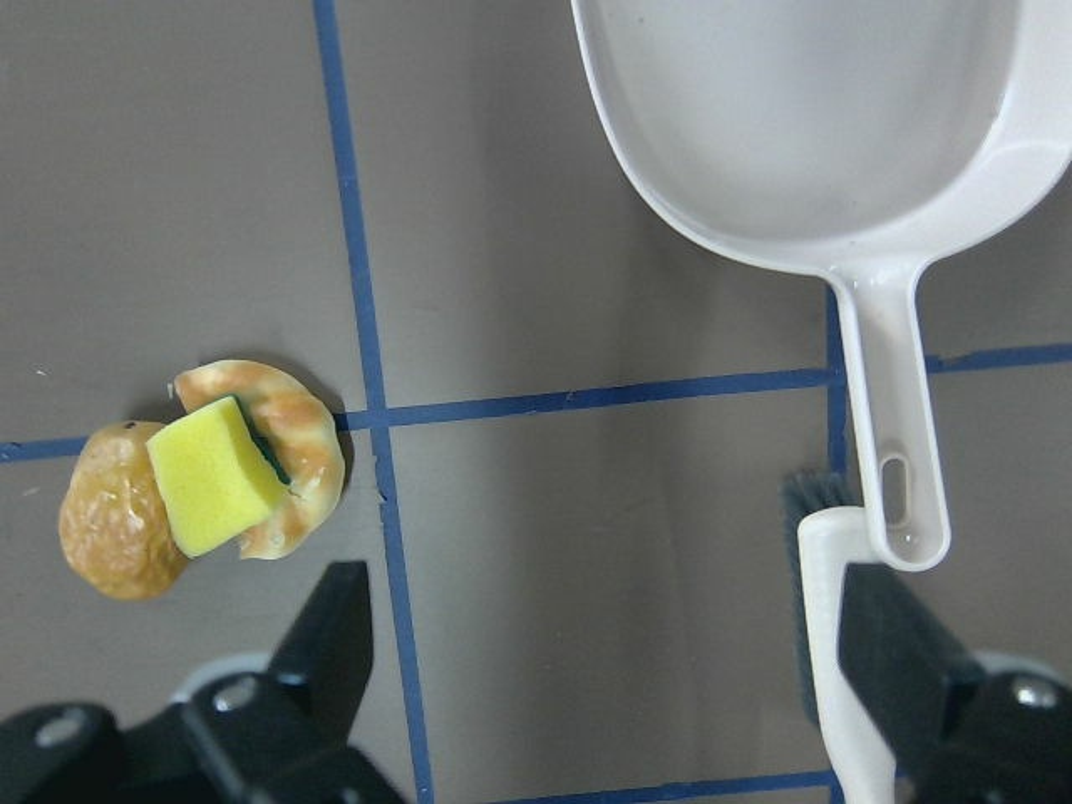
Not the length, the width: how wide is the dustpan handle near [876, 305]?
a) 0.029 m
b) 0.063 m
a)
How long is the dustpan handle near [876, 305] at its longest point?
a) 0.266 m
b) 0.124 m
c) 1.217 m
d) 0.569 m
b)
